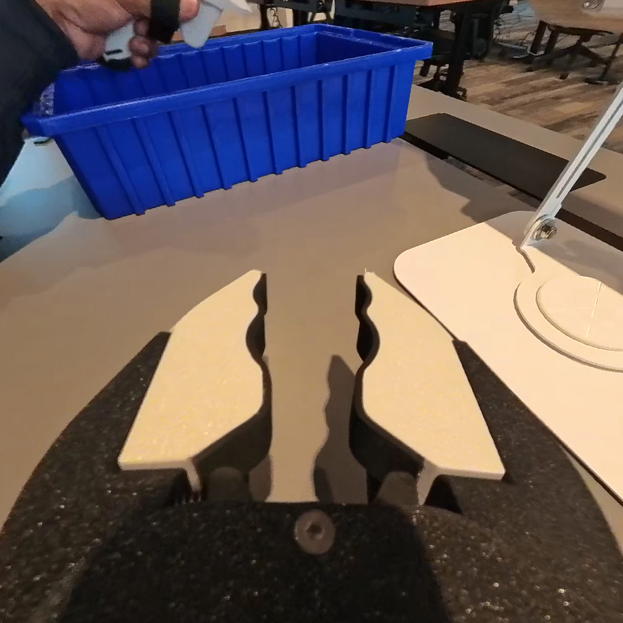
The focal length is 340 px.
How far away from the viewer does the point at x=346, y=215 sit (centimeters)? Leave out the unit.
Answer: 32.3
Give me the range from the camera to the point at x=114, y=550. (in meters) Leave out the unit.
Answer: 0.049
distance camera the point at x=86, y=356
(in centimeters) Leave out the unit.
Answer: 22.3
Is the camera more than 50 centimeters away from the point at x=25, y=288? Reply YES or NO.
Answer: NO.
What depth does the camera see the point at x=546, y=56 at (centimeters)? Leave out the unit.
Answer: 340.4
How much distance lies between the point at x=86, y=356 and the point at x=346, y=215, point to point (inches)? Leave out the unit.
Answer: 9.5
